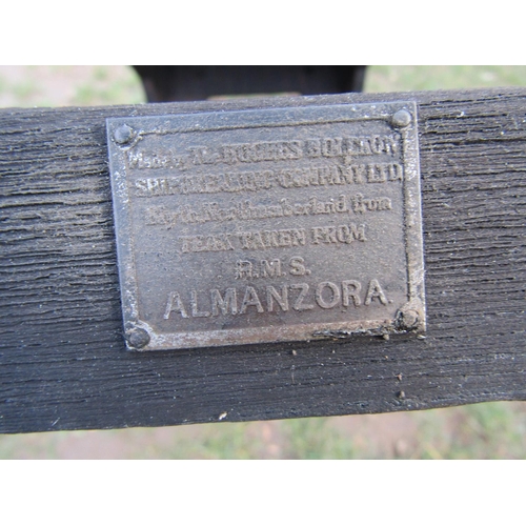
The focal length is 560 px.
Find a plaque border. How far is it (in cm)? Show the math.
Pixel: (267, 120)
Edges: (116, 224), (419, 215)
Span in pixels = sqrt((419 - 116)**2 + (224 - 215)**2) = 303 px
Actual span ~ 7.5 cm
Distance from the camera = focal length * actual span / span in pixels = 560 * 7.5 / 303 = 13.9 cm
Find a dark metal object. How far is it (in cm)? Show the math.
Pixel: (268, 225)
Edges: (117, 235), (420, 216)
Span in pixels = sqrt((420 - 117)**2 + (235 - 216)**2) = 304 px
Actual span ~ 7.5 cm
Distance from the camera = focal length * actual span / span in pixels = 560 * 7.5 / 304 = 13.8 cm
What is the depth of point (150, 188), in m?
0.138
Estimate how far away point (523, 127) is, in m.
0.141
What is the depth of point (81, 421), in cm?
14.8
